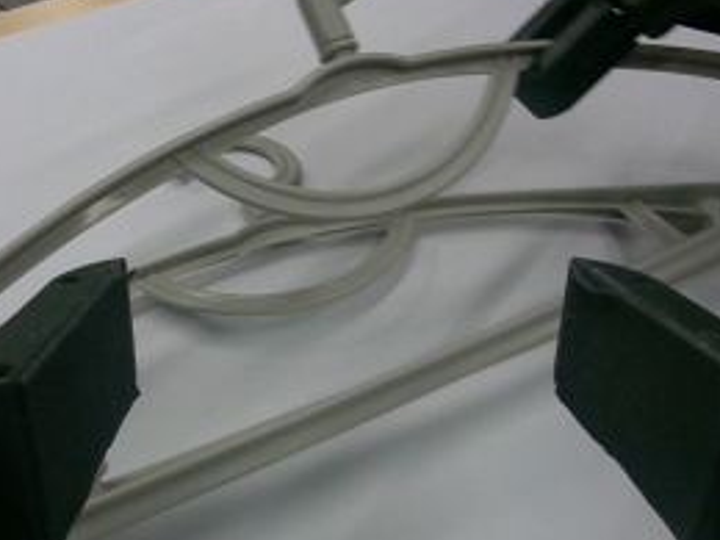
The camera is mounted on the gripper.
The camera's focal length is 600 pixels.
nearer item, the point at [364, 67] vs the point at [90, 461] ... The point at [90, 461].
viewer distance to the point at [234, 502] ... 0.174 metres.
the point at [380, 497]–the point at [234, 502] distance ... 0.043 metres.
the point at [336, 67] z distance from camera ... 0.184 metres.
